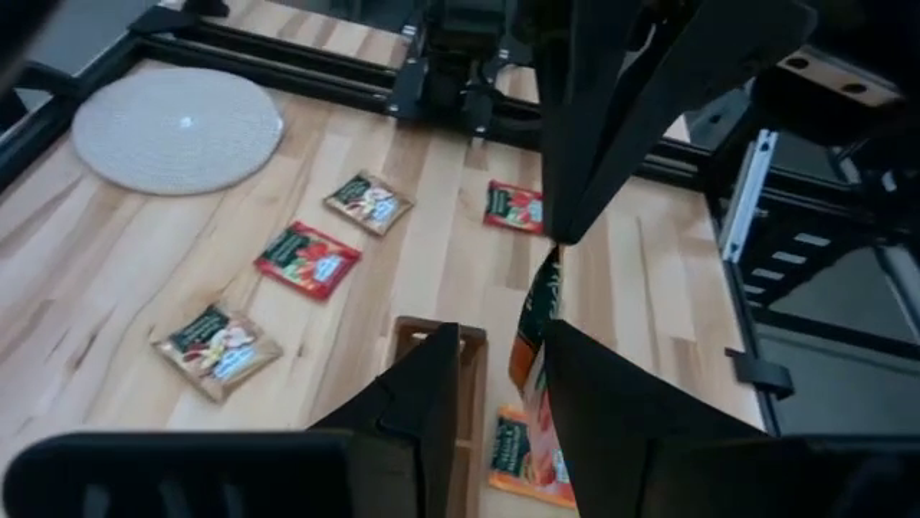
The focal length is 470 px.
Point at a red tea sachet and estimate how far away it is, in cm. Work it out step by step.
Location: (305, 259)
Edges: (272, 242), (341, 278)
Apparent size = √((341 - 272)² + (278 - 242)²) = 78 px
True size ≈ 7.5 cm
Distance from the camera = focal length × true size / apparent size = 470 × 7.5 / 78 = 45.2 cm
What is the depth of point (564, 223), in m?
0.132
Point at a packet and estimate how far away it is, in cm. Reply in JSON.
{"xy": [219, 350], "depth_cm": 36.3}
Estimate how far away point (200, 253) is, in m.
0.416
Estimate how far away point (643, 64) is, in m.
0.129
